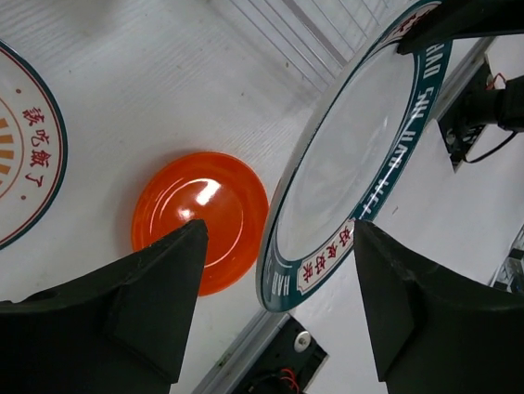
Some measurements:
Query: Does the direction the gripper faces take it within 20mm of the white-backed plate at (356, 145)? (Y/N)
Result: N.
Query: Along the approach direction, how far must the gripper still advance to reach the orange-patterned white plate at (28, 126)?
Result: Roughly 130mm.
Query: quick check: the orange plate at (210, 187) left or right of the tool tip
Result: Left.
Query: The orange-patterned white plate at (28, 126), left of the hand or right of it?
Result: Left.
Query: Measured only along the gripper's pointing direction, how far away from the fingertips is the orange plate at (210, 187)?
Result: Roughly 158mm.
